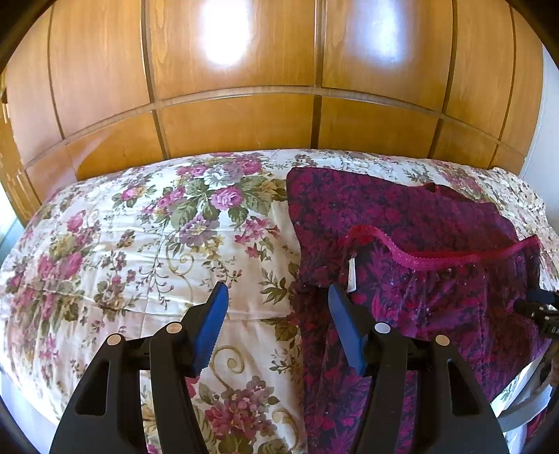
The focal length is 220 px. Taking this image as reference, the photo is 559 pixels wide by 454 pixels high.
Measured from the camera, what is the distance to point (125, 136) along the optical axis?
0.43 m

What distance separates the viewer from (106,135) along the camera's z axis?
0.41m

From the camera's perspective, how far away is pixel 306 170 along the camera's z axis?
0.880 feet

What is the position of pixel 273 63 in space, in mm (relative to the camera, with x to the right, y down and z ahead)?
(-14, -367, 360)

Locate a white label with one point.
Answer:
(352, 276)

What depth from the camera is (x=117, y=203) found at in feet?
1.07

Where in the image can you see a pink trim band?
[436,260]

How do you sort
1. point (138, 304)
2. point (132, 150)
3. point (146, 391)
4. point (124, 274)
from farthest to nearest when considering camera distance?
point (132, 150)
point (124, 274)
point (138, 304)
point (146, 391)

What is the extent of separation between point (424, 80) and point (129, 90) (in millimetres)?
750

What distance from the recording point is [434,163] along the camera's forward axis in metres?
0.47

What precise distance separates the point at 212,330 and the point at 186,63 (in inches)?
20.38

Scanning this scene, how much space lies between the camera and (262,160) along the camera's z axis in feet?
1.36

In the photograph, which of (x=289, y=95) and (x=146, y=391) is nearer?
(x=146, y=391)

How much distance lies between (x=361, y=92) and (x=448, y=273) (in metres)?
0.46

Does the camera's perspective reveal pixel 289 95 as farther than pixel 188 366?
Yes

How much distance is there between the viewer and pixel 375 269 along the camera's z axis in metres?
0.15

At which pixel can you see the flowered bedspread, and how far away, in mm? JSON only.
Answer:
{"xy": [146, 244], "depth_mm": 265}

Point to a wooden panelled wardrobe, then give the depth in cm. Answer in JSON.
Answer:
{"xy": [244, 115], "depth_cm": 44.7}

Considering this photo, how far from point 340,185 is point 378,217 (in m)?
0.06

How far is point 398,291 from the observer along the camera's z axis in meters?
0.14

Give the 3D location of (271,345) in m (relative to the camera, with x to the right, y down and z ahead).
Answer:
(-0.008, 0.102, 0.177)
